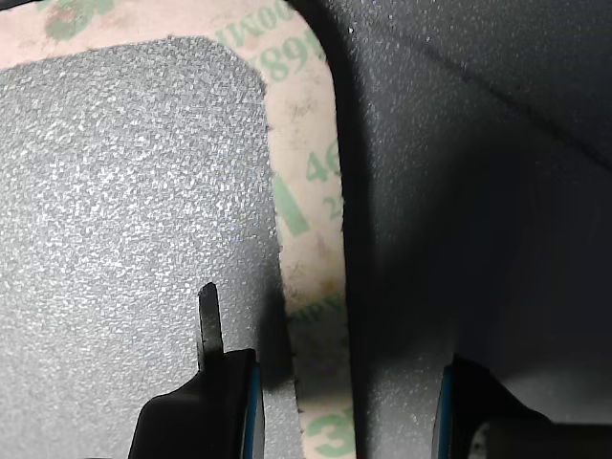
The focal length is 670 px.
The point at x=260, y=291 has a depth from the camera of twelve centimetres.
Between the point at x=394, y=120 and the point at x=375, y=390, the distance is six centimetres.
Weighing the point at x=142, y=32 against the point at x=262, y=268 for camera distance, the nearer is the point at x=142, y=32.
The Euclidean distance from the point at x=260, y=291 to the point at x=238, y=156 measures three centimetres.
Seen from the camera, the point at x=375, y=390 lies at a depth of thirteen centimetres.
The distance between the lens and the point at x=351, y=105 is eleven centimetres.
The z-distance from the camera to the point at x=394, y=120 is eleven centimetres.
